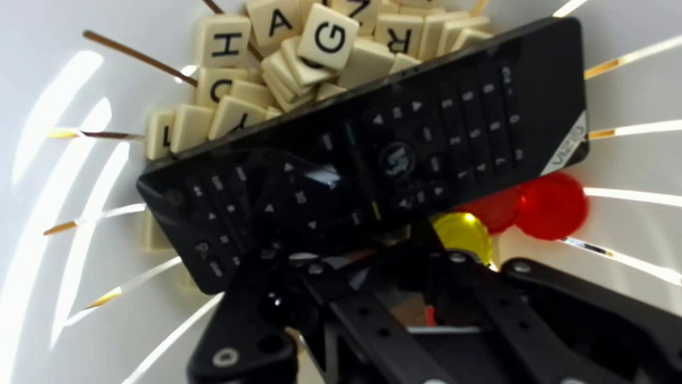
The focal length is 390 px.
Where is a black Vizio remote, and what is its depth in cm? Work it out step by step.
Location: (465, 126)
Endpoints: (167, 235), (583, 82)
Span in the image = √((583 - 167)² + (235 - 82)²) = 443 px
Physical span ≈ 15.8 cm
Depth = focal length · physical span / span in the image = 390 · 15.8 / 443 = 13.9 cm
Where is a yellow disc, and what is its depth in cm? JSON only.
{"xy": [460, 228], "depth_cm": 16.3}
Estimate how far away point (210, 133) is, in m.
0.148
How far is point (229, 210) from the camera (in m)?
0.140
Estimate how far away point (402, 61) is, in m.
0.149
